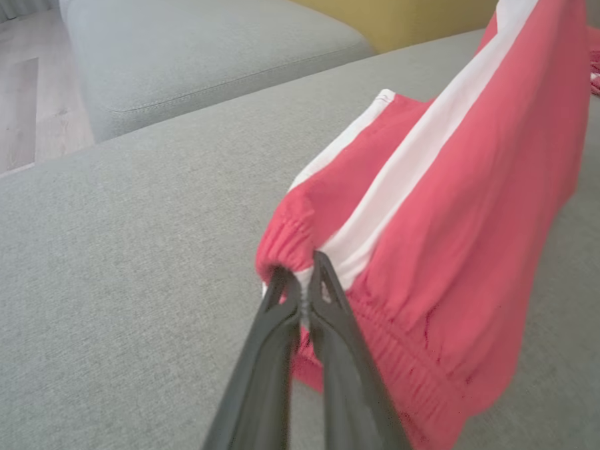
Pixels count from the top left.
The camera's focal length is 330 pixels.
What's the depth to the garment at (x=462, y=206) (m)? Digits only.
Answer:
0.127
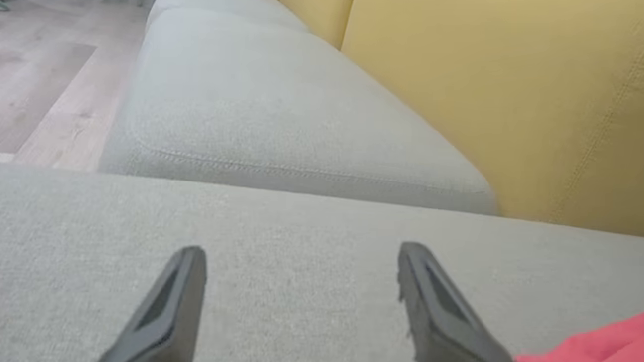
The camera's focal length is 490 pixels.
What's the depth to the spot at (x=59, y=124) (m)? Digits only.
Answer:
1.343
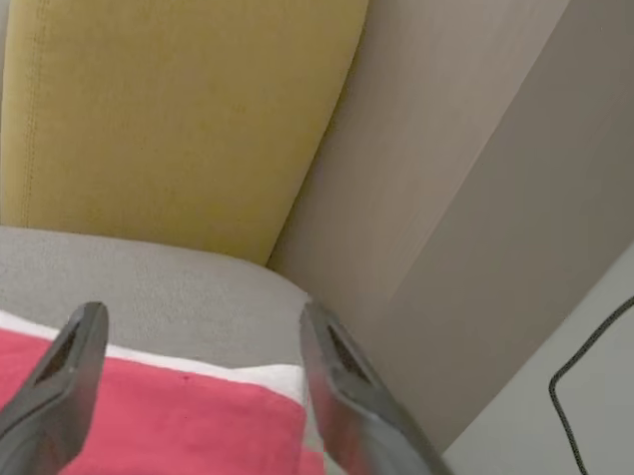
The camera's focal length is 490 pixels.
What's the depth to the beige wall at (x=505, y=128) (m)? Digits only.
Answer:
0.390
